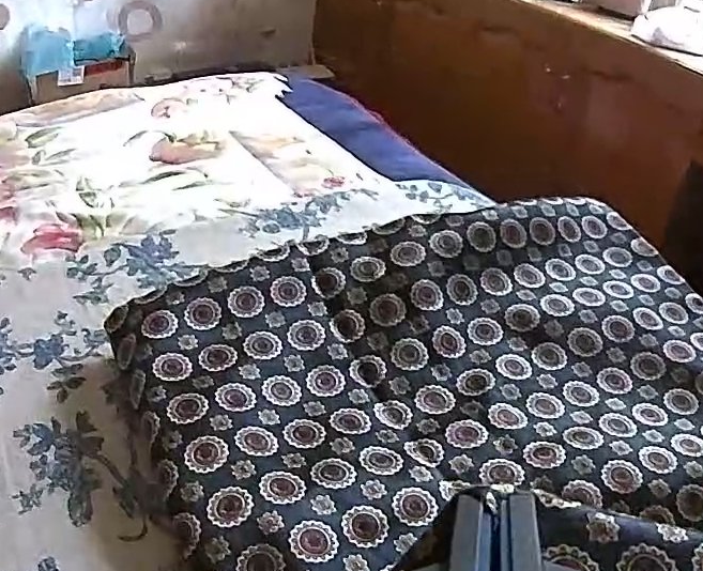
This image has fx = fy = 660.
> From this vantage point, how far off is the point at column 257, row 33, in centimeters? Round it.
212 cm
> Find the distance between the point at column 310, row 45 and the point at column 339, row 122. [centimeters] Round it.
111 cm
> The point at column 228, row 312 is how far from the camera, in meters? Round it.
0.28 m
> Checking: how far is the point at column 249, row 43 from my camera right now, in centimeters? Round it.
213 cm
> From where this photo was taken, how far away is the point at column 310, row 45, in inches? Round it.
89 in
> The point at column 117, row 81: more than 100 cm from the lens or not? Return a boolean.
True
